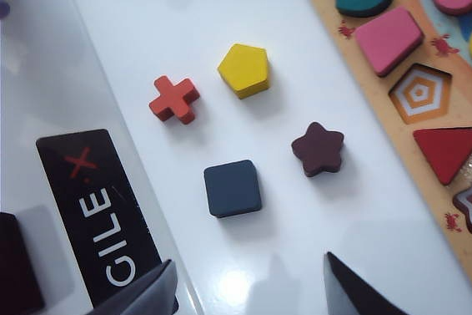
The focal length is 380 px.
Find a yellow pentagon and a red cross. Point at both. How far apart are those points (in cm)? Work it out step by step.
Yellow pentagon: pixel (243, 68), depth ~ 26.1 cm
Red cross: pixel (175, 98), depth ~ 26.2 cm
Offset in the image plane ~ 5.1 cm
Depth offset = 26.2 - 26.1 = 0.1 cm
Distance = sqrt(offset in the image plane**2 + depth offset**2) = sqrt(5.1**2 + 0.1**2) = 5.1 cm
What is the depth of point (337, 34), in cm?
26.4
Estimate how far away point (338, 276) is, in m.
0.10
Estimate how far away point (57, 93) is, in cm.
32.3
